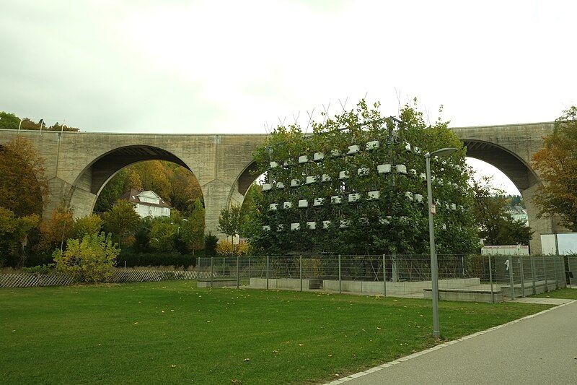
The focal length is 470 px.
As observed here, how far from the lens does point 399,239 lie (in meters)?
23.5

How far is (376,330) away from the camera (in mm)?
10609

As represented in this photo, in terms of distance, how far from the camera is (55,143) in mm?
51531

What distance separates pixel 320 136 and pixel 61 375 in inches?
918

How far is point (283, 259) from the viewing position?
25.9m

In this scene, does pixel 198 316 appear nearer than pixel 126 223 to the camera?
Yes

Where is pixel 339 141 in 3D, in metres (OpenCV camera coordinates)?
(2.95, -2.97, 27.30)

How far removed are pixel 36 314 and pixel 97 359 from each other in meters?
7.83

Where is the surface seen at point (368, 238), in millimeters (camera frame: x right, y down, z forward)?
(4105, 2378, 24219)

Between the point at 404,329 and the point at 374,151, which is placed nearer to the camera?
the point at 404,329

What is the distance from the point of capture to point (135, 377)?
6.34m

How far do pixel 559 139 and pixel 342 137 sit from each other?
70.8ft

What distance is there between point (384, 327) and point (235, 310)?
18.0 feet

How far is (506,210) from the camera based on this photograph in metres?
50.2

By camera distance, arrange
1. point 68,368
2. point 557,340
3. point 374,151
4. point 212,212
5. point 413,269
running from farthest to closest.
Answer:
point 212,212, point 374,151, point 413,269, point 557,340, point 68,368

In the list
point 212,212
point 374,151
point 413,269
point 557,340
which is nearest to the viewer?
point 557,340

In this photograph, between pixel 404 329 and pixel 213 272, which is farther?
pixel 213 272

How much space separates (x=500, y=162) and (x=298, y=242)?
32.3 meters

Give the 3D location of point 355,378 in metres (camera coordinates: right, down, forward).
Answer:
(0.93, 2.57, 6.51)

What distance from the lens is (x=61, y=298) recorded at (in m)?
19.6

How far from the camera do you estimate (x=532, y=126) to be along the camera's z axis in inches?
1809

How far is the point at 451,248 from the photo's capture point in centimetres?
2747

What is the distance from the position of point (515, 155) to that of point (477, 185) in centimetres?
459
